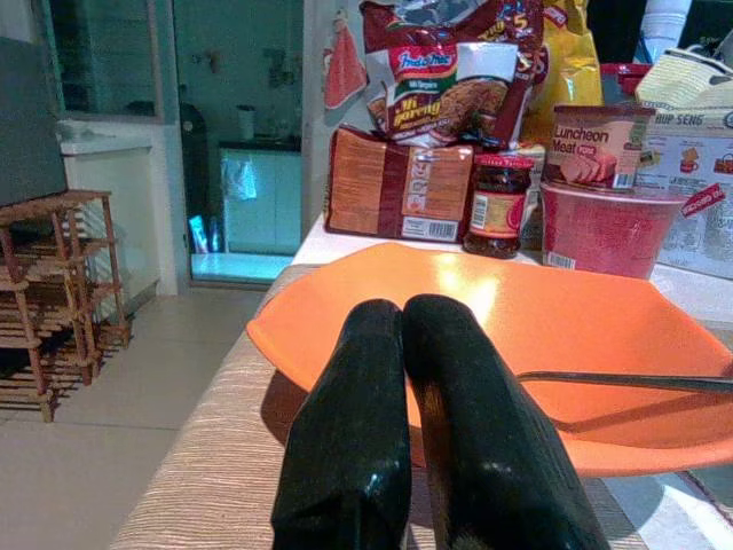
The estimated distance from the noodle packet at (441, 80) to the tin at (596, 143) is 7 inches.
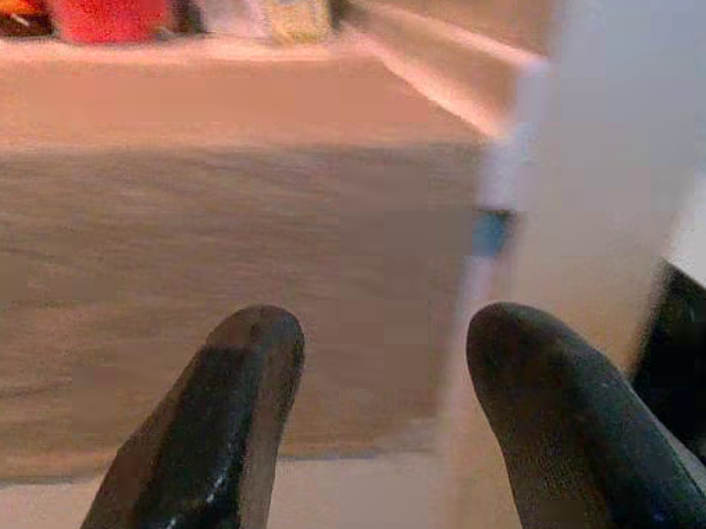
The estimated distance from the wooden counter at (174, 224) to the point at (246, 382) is 6 inches.
